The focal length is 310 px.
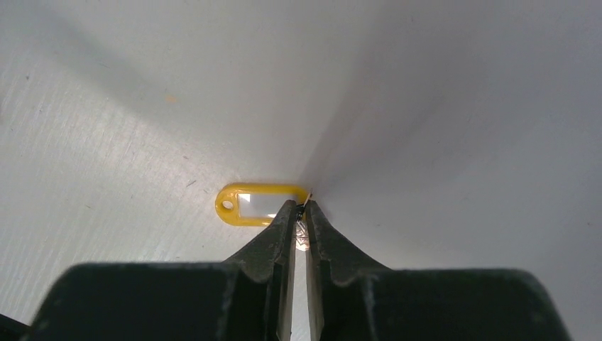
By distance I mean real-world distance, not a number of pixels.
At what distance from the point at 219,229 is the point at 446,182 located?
0.389 feet

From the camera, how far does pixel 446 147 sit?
14.8 centimetres

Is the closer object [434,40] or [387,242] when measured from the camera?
[434,40]

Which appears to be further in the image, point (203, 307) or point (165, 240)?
point (165, 240)

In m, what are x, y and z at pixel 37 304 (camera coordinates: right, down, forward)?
(-0.151, 0.076, 0.171)

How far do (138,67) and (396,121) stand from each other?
0.120 m

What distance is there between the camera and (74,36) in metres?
0.130

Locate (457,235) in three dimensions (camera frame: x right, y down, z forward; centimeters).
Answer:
(8.3, 3.5, 16.3)

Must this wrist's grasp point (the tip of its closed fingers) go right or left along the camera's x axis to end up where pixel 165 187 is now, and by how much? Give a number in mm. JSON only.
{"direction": "left", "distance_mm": 67}

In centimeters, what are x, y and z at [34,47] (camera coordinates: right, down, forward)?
(-11.6, -5.3, 13.1)

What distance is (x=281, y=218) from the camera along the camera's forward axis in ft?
0.374

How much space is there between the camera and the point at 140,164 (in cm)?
14.8

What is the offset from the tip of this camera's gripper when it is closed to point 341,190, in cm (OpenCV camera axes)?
(2.1, -0.7, 0.4)

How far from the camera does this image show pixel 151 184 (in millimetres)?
151

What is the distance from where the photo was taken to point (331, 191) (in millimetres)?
154

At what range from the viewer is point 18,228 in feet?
0.514

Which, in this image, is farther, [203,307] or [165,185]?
[165,185]

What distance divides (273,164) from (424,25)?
3.61 inches

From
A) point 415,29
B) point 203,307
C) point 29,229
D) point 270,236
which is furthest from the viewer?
point 29,229

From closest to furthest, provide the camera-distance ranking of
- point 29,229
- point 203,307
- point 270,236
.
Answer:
point 203,307 < point 270,236 < point 29,229

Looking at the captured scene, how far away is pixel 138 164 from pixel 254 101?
0.212 ft

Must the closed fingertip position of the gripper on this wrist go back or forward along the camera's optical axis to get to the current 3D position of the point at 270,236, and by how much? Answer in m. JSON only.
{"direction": "back", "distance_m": 0.053}

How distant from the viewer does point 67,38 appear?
13.0 centimetres

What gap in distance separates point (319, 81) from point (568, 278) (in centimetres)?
18.1

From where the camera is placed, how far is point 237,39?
0.132m

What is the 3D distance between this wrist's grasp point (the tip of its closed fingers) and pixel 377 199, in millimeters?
40

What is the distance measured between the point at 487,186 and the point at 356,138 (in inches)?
2.89
